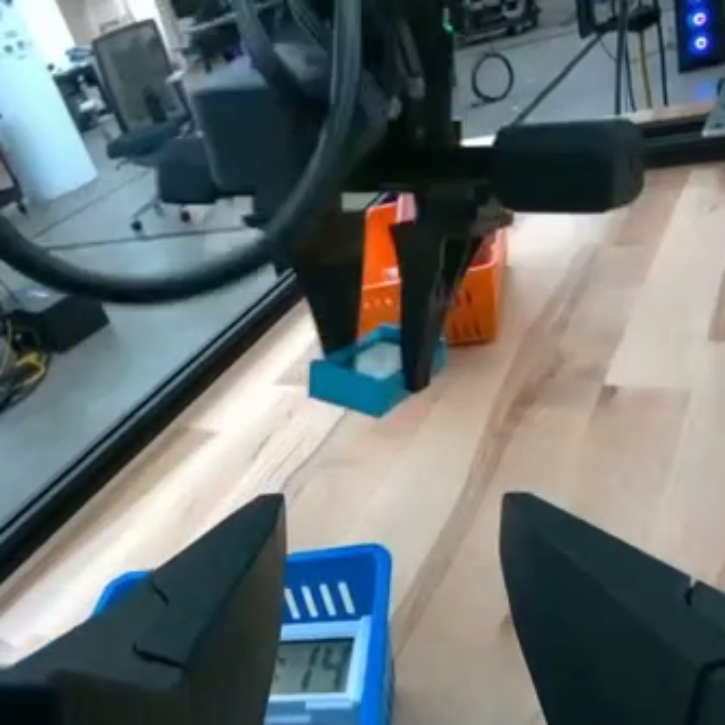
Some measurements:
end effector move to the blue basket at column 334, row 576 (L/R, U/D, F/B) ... 10 mm to the left, 90 mm down and 116 mm forward.
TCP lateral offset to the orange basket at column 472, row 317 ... 75 mm to the right.
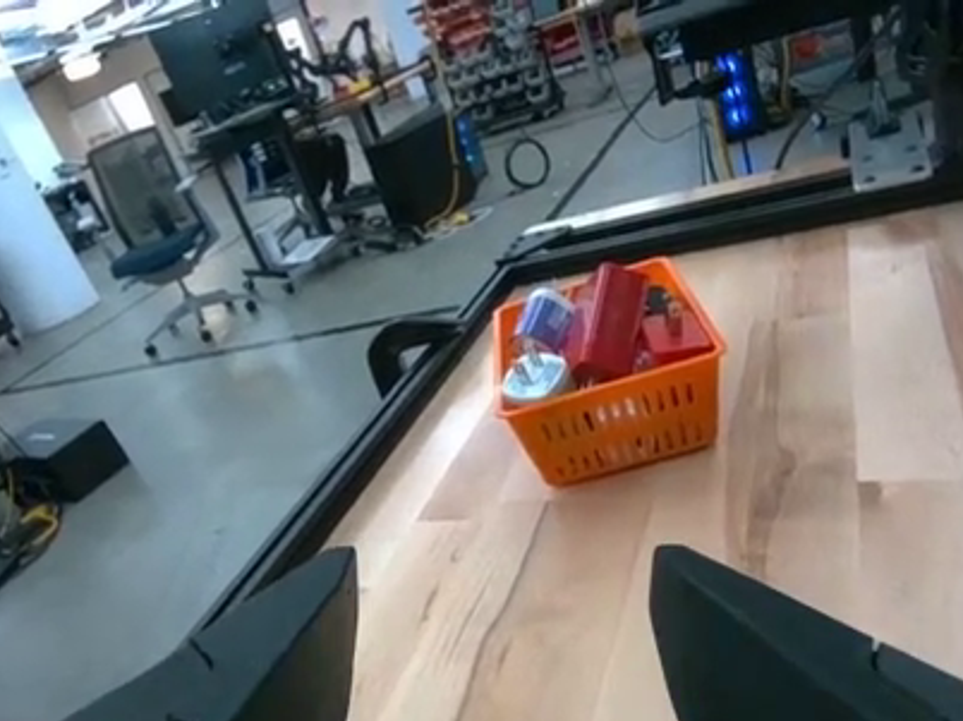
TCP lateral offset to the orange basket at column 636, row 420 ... 86 mm to the right.
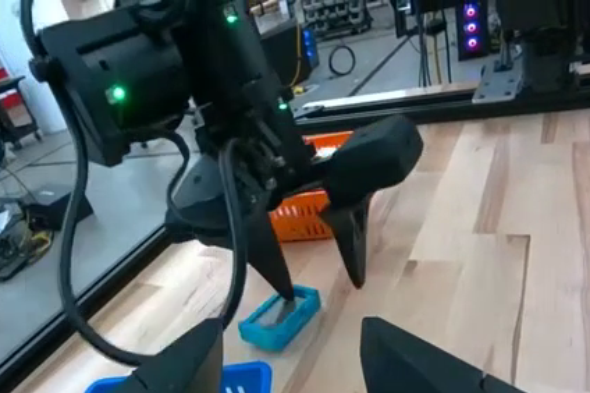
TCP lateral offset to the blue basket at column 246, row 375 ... 14 mm to the left.
